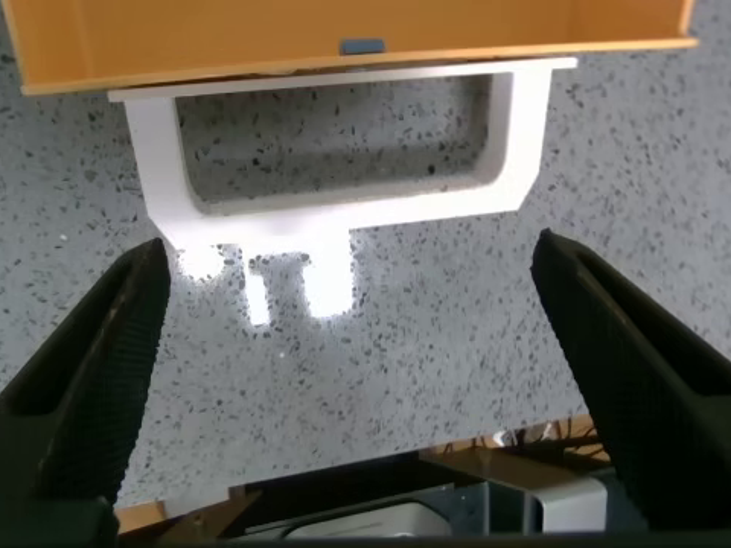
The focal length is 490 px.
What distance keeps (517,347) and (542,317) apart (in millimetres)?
21

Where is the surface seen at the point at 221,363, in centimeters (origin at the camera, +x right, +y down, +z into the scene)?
(-6.8, 4.2, 22.7)

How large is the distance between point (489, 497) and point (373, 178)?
27.8 centimetres

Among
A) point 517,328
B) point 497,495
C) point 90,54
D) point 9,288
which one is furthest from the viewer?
point 497,495

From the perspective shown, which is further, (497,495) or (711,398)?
(497,495)

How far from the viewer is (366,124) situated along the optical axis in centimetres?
20.6

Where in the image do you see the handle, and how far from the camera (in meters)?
(337,221), 0.182 meters

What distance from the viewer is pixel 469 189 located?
0.19 meters

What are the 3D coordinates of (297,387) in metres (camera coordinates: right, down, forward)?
(-0.034, 0.057, 0.244)

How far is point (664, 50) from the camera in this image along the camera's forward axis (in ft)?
0.76

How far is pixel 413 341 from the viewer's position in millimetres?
253

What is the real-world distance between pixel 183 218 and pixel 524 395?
21.4 centimetres

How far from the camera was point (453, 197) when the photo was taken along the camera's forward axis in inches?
7.49

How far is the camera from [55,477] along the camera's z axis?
0.06 meters

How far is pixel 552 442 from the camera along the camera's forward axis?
0.40 metres

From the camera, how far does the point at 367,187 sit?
0.21 meters

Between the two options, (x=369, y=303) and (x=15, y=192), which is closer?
(x=15, y=192)

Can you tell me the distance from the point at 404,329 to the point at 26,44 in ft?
0.62
